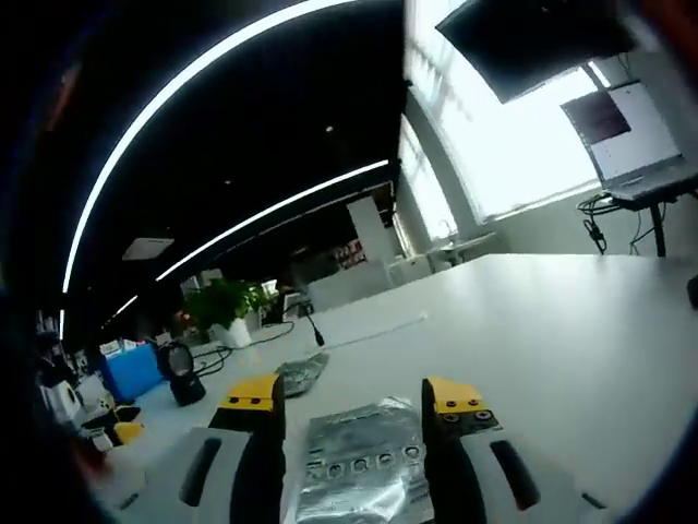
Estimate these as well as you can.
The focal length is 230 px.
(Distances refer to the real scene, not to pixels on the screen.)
Distance between point 520,266 and point 272,221 please
Answer: approx 4.8 m
What's the spatial distance between point 259,394 and point 466,231?
Answer: It comes to 2.5 m.
Of the two, point 272,221 and point 469,144, which is closest to the camera?
Answer: Point 469,144 is nearer.
I need the depth offset of point 421,93 relative to point 520,266, please.
Answer: Estimated 1.4 m.
